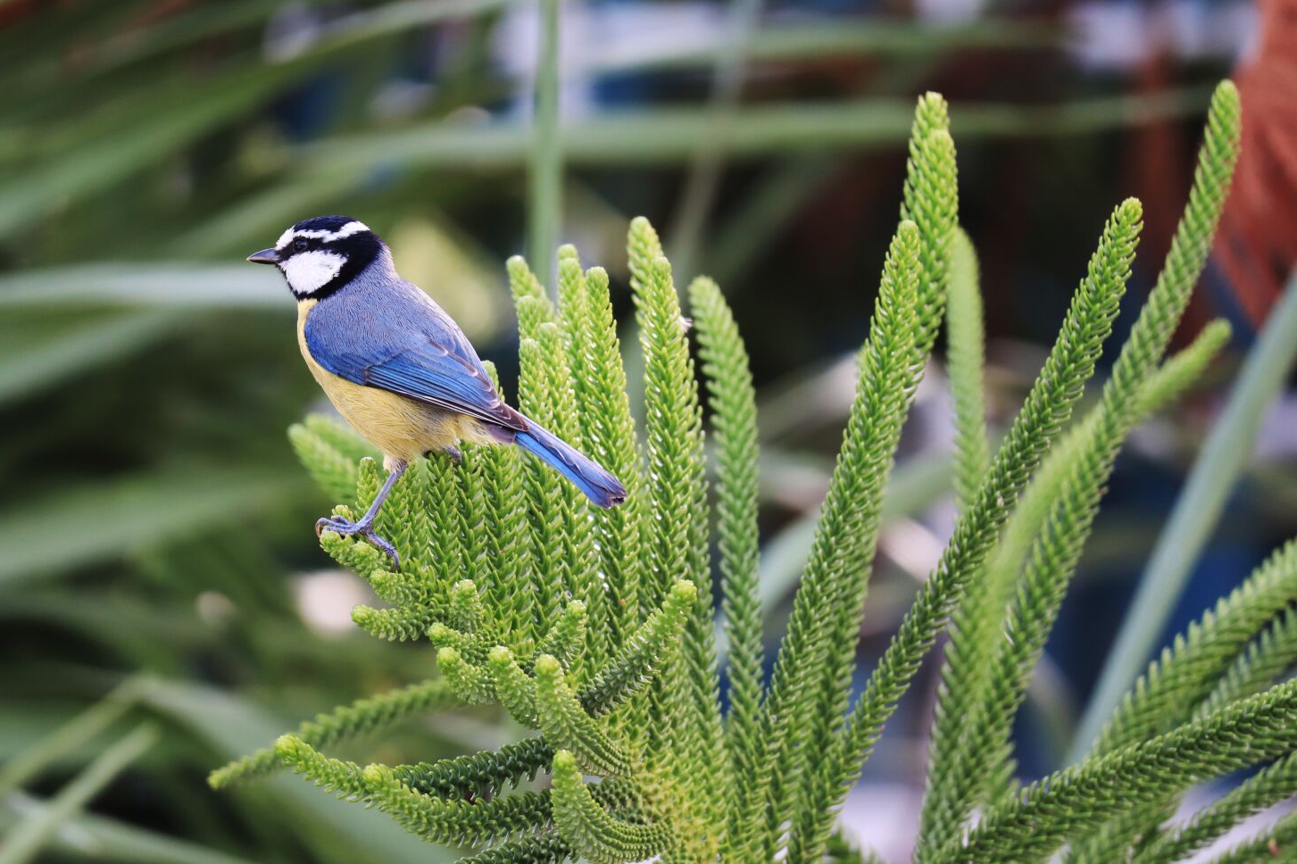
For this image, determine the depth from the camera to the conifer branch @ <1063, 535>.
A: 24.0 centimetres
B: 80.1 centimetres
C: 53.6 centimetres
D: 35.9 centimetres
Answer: C
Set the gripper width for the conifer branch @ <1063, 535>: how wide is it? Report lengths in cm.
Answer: 1.0 centimetres
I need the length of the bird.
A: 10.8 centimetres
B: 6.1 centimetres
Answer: A
